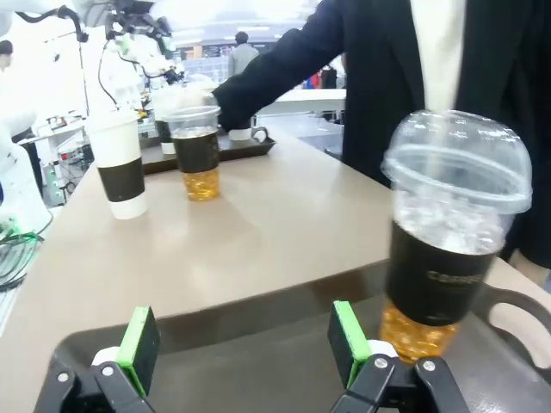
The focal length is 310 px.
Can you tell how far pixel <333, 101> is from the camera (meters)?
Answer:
2.049 m
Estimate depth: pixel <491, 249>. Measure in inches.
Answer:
5.6 in
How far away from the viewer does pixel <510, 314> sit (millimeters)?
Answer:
231 mm
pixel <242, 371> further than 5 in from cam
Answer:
yes
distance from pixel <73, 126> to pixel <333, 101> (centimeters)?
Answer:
199.7 cm
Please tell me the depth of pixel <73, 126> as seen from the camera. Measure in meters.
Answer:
2.027 m
